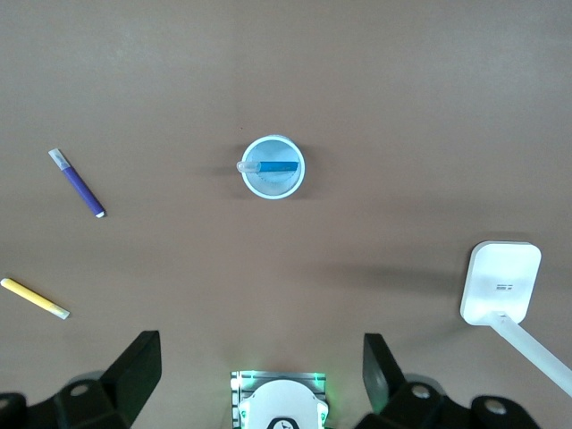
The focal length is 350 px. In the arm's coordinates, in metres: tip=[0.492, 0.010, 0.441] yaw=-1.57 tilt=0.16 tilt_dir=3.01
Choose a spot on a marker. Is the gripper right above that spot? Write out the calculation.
Marker: pixel (274, 166)
Spot straight below the gripper: (283, 190)
Error right in the picture ~ -0.013 m
Error up in the picture ~ 0.031 m
Picture right, in the arm's axes = (cos(yaw), sin(yaw)) = (cos(-1.57), sin(-1.57)) = (0.001, -1.000)
Picture up, in the arm's axes = (-sin(yaw), cos(yaw)) = (1.000, 0.001)
Move = error right * picture right + error up * picture up = -0.013 * (0.001, -1.000) + 0.031 * (1.000, 0.001) = (0.031, 0.013) m
Goal = tip + move = (0.492, 0.010) + (0.031, 0.013) = (0.523, 0.023) m
Distance to move = sqrt(0.031**2 + 0.013**2) = 0.034 m
Lined up (within 0.02 m)? 0.034 >= 0.02, so no
